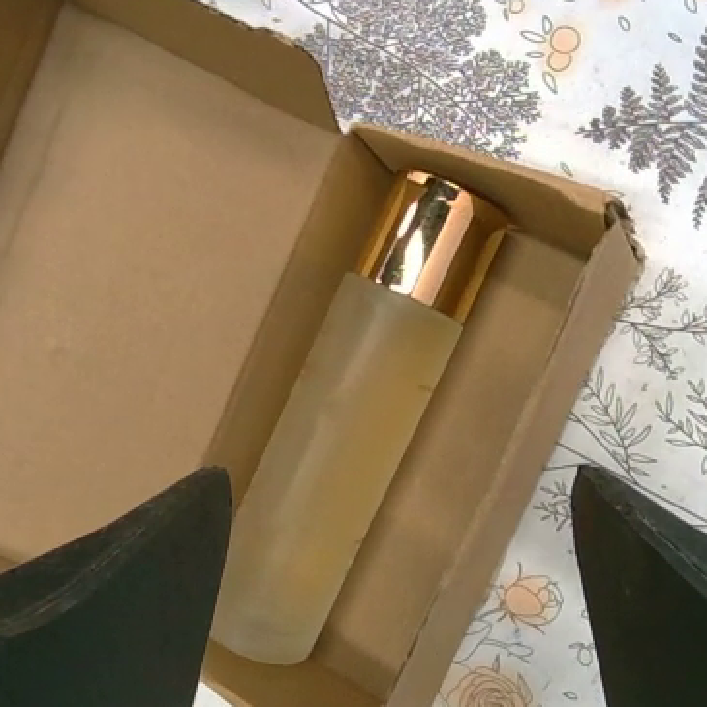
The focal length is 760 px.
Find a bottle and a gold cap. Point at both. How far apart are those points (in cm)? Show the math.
Bottle: pixel (341, 473), depth: about 25.1 cm
Gold cap: pixel (434, 241), depth: about 24.2 cm
Gap across the image: about 8.1 cm
Depth gap = 25.1 - 24.2 = 0.9 cm
Total distance = sqrt(gap across the image^2 + depth gap^2) = sqrt(8.1^2 + 0.9^2) = 8.1 cm
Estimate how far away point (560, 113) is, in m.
0.26
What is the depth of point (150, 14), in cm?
19.9
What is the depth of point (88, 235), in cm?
22.1
